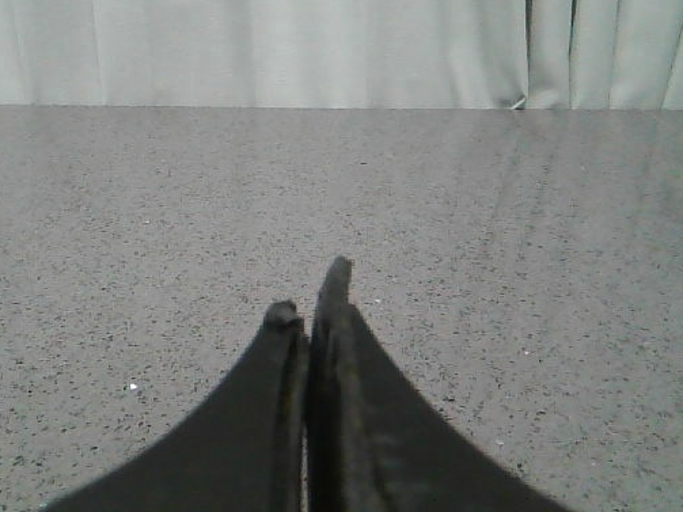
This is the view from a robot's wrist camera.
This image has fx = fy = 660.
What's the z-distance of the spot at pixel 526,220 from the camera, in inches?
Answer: approximately 22.3 inches
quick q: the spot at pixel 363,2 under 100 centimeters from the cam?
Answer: yep
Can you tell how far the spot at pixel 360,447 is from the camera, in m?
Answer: approximately 0.077 meters
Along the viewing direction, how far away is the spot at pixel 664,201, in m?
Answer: approximately 0.608 meters
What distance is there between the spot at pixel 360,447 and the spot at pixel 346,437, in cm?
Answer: approximately 0.4 centimeters
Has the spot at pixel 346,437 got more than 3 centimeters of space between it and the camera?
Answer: yep
